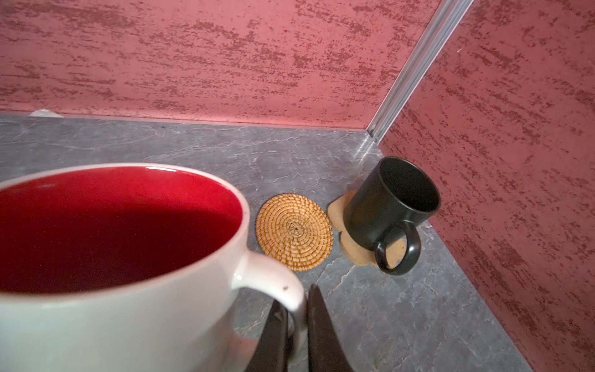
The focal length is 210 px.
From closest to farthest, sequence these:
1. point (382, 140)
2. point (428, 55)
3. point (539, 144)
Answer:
1. point (539, 144)
2. point (428, 55)
3. point (382, 140)

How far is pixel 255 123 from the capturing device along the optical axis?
1.447 feet

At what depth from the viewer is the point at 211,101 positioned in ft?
1.241

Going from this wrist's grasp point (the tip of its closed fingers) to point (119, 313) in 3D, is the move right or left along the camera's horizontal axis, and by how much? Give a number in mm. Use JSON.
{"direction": "left", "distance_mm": 43}

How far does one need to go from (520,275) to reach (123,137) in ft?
2.040

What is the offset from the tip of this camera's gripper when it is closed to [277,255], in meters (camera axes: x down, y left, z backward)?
(0.033, 0.020, -0.160)

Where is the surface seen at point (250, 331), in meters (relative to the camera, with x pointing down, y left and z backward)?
(0.137, 0.042, -0.206)

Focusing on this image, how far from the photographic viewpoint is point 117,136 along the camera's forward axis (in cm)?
30.5

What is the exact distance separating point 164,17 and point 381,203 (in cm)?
35.5

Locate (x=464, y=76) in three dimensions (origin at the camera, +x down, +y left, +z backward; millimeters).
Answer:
(-174, -301, -367)

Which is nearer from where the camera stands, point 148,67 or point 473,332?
point 473,332

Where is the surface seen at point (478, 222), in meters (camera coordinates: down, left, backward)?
(0.065, -0.320, -0.360)

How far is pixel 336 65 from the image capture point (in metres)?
0.397

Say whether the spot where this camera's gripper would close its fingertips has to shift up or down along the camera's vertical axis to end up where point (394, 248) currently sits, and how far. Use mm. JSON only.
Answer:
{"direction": "down", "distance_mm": 41}

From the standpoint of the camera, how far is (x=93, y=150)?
282 mm

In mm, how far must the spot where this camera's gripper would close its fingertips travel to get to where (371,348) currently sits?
193

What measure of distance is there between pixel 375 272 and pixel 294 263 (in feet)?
0.379

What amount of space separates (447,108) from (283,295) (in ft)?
1.539

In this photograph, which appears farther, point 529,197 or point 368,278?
point 529,197

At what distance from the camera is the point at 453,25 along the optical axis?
1.230ft

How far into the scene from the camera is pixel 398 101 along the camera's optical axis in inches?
18.80

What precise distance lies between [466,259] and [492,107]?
248 millimetres

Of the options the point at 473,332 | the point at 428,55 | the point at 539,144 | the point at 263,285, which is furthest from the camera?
the point at 428,55

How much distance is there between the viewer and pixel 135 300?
51mm

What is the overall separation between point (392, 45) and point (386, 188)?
12.42 inches

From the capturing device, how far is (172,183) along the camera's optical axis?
0.100 meters

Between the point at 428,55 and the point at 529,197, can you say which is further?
the point at 428,55
